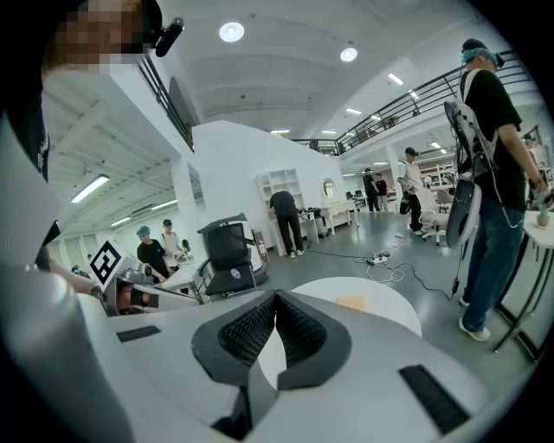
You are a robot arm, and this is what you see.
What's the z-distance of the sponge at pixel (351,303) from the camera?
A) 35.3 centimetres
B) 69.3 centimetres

A

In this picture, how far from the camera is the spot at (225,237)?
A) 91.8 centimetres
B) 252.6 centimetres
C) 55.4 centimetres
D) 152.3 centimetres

D

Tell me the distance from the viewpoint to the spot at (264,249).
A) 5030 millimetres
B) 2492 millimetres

B

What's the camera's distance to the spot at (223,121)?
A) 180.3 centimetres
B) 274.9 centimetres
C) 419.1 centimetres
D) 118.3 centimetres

B

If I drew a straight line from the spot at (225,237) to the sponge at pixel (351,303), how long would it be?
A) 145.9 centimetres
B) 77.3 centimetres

A

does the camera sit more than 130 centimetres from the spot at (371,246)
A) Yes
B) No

A

